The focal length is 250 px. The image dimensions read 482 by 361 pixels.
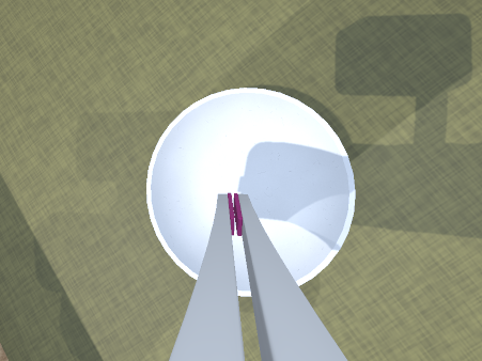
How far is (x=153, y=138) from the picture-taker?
7.11 inches

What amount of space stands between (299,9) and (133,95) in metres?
0.14

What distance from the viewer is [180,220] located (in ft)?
0.55

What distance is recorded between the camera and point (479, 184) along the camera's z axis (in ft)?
0.55

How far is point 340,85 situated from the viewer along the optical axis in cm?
17.1

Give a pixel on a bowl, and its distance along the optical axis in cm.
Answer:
[256,163], 17.3 cm

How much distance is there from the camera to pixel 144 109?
0.18 metres

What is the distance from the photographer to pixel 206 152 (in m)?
0.17

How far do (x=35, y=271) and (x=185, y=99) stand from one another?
0.18 metres

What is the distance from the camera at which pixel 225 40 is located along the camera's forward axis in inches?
6.84

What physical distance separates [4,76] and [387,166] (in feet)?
1.01

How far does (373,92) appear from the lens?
0.17 metres

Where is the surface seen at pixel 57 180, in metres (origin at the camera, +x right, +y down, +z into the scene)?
(-0.148, 0.000, 0.187)

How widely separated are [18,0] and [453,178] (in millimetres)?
358

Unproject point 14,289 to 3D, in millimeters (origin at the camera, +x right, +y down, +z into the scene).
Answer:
(-183, 87, 194)
